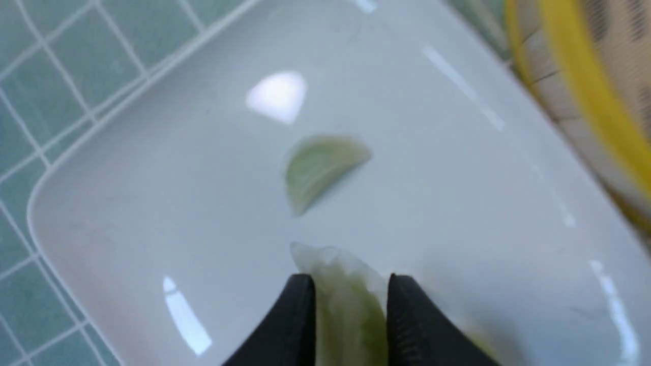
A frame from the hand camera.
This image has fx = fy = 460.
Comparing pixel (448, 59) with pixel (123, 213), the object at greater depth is pixel (123, 213).
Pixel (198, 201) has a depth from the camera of 23 cm.
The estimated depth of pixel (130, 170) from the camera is 23 cm.
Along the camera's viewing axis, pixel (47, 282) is 25 cm out.
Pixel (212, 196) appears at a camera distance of 23 cm.
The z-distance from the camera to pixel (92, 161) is 23 cm.
